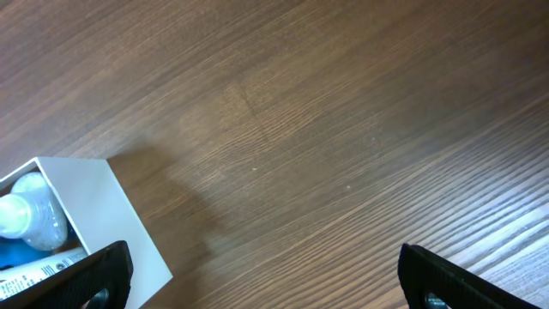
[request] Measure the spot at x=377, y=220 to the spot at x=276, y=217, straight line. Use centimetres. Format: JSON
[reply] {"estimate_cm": 12.6}
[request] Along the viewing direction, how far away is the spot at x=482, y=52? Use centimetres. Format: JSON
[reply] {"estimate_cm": 34.3}
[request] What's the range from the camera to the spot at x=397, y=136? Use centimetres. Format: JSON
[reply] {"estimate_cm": 34.7}
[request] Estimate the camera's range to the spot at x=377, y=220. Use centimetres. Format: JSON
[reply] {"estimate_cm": 34.4}
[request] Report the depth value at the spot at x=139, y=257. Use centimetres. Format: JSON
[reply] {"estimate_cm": 32.9}
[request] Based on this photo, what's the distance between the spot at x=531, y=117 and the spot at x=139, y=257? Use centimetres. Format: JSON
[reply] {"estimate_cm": 50.1}
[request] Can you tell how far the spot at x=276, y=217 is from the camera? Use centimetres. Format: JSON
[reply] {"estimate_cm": 35.5}
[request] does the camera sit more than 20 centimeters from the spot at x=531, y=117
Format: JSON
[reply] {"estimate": true}
